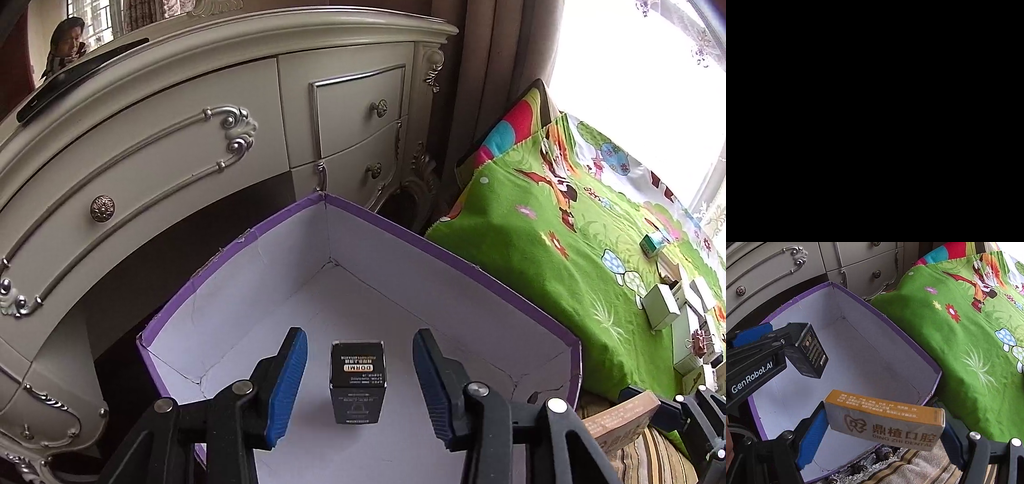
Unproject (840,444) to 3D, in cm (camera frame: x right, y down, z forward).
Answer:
(-6.3, 14.5, 24.9)

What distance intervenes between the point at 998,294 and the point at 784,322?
0.522 m

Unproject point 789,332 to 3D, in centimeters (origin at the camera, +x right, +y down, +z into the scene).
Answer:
(-8.2, -2.9, 13.2)

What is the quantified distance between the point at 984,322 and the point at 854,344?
0.273 meters

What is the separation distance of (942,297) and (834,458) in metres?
0.331

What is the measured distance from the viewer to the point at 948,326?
0.657 feet

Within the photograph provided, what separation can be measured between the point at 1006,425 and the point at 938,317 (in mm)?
178

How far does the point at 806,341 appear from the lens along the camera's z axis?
0.160m

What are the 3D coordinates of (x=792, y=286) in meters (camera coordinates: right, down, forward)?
(-0.220, -0.200, 0.337)

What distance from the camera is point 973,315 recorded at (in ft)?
0.748

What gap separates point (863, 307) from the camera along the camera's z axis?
10.38 inches

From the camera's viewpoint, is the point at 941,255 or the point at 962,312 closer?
the point at 962,312

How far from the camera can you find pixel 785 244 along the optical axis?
23.9 cm

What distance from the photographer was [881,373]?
309mm

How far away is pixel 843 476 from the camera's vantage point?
13.1 centimetres

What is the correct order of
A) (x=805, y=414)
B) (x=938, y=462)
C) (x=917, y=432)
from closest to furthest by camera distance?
(x=917, y=432) < (x=938, y=462) < (x=805, y=414)

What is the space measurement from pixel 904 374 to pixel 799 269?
13.94 inches

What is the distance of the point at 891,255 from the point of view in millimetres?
417

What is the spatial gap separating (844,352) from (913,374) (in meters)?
0.163

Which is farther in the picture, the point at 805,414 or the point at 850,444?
the point at 805,414

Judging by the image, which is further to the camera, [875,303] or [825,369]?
[825,369]

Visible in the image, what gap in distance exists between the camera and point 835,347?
1.159 ft

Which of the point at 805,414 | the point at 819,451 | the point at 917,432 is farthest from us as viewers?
the point at 805,414
